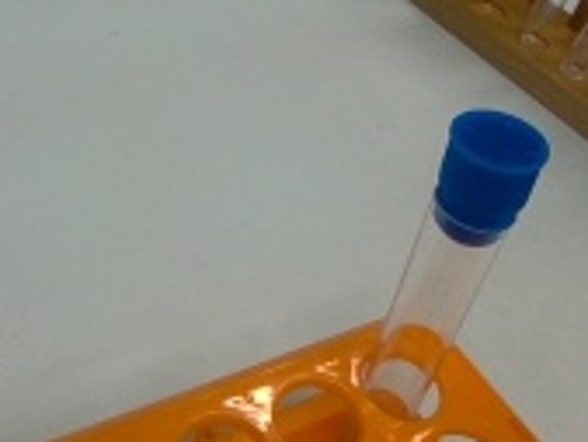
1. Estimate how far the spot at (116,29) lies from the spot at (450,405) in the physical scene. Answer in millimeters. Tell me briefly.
The estimated distance from the spot at (116,29) to the spot at (450,405) is 235 millimeters.
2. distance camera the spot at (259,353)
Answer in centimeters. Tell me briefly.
The spot at (259,353) appears at a camera distance of 22.7 centimeters.
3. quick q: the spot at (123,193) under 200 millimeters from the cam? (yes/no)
No.
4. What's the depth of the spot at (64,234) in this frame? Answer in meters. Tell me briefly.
The range from the camera to the spot at (64,234) is 0.243 meters.
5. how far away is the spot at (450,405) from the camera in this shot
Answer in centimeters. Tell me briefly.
The camera sees the spot at (450,405) at a depth of 16.9 centimeters.
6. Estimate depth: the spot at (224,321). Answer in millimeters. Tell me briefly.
The estimated depth of the spot at (224,321) from the camera is 233 millimeters.
